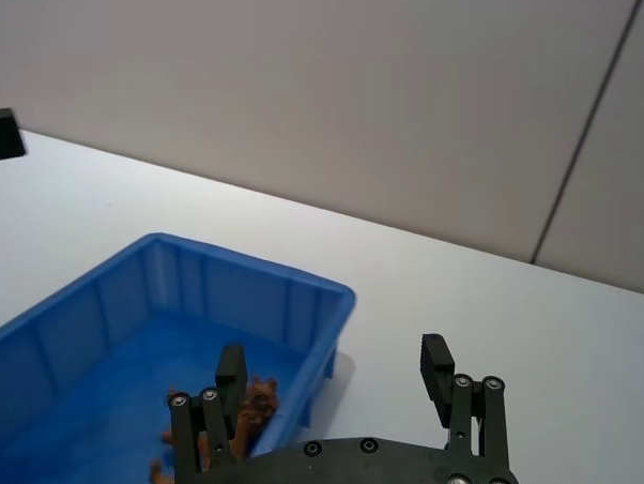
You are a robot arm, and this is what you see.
> Give me the range from the camera to the surface at (561, 413). A rough figure will do.
Roughly 0.31 m
> Of the surface at (164, 299) and the surface at (536, 99), which is a longer way from the camera?
The surface at (536, 99)
> what depth is the surface at (147, 109) at
A rough figure will do.
Roughly 0.61 m
> How far does the camera sit from the surface at (338, 12)? A rough figure will do.
Roughly 0.46 m
> Please tell me the depth of the surface at (149, 456) as seen from the camera. A rough figure will do.
Roughly 0.25 m
> Looking at this photo, what's the depth of the surface at (519, 74)? A rough figure will do.
Roughly 0.42 m
> From the surface at (149, 456), how far is the surface at (519, 74)? A rough figure will do.
Roughly 0.46 m
